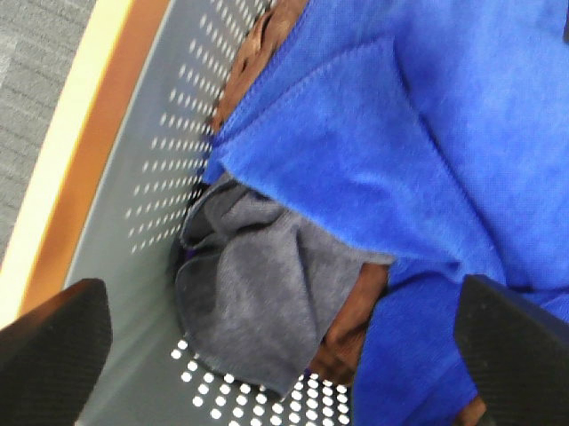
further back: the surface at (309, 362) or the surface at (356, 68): the surface at (309, 362)
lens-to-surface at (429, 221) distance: 22.2 centimetres
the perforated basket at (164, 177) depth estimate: 20.7 centimetres
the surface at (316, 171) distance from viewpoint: 22.4 centimetres
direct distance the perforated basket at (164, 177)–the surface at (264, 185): 5.0 centimetres
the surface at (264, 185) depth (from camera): 22.6 centimetres
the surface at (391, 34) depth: 21.4 centimetres
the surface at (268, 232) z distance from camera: 22.6 centimetres
